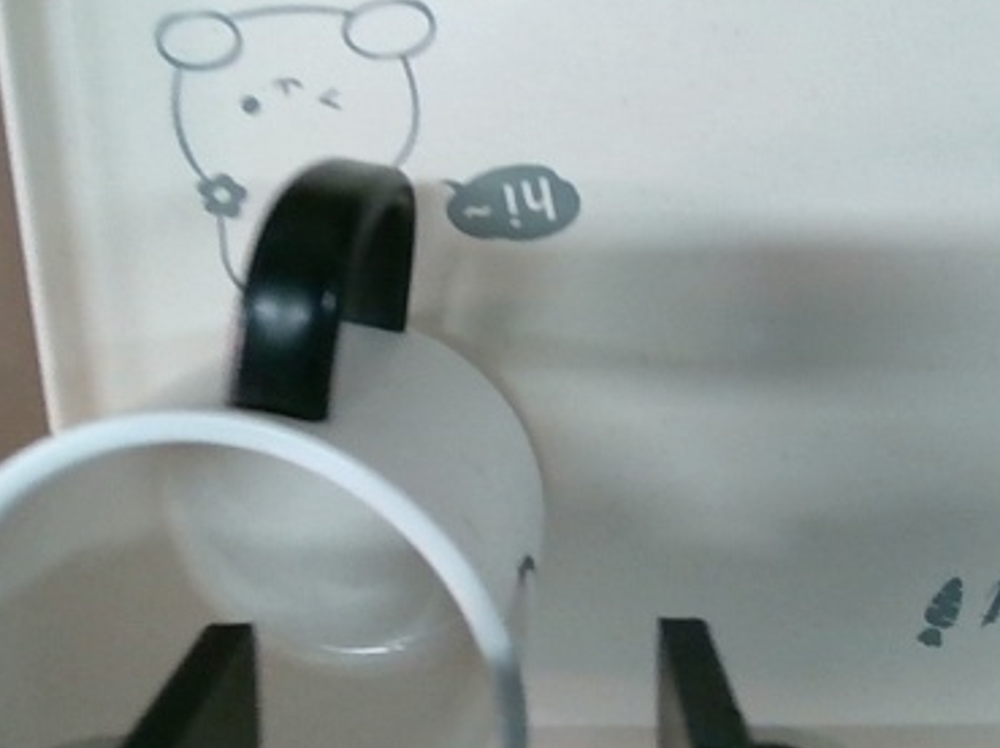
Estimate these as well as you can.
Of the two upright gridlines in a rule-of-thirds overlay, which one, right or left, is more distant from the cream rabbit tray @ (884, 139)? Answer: left
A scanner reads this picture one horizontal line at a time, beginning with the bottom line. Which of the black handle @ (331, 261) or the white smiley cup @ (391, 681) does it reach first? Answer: the white smiley cup
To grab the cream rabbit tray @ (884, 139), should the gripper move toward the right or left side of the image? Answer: right
